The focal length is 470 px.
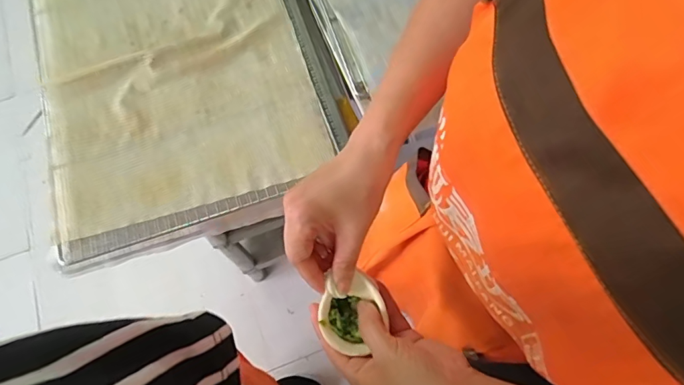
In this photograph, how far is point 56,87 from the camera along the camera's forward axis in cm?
67.3

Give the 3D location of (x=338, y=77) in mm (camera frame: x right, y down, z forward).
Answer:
(-6, -184, 747)

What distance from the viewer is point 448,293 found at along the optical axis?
0.465m

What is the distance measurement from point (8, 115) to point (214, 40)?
1.207m

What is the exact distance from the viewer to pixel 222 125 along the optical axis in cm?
67.3

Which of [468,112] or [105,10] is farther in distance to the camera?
[105,10]

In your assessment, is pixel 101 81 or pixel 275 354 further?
pixel 275 354

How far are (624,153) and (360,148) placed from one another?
212mm

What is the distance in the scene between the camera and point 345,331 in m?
0.391

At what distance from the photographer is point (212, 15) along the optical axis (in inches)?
29.55

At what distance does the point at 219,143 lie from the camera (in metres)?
0.669

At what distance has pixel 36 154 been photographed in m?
1.453

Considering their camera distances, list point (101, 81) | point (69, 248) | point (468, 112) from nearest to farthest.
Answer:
point (468, 112)
point (69, 248)
point (101, 81)

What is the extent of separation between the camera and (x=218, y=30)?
2.419 ft

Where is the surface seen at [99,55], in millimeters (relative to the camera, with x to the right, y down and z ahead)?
(-370, -210, 714)

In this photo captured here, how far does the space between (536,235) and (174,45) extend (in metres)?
0.647

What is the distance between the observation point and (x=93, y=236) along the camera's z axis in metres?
0.618

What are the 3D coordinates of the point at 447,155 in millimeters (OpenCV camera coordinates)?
(72, -25, 319)

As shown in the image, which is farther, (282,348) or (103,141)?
(282,348)

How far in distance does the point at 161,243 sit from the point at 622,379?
0.563 meters

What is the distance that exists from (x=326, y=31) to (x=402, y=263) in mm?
390

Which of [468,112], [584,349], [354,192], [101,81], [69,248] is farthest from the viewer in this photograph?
[101,81]

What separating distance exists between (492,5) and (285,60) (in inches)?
19.00
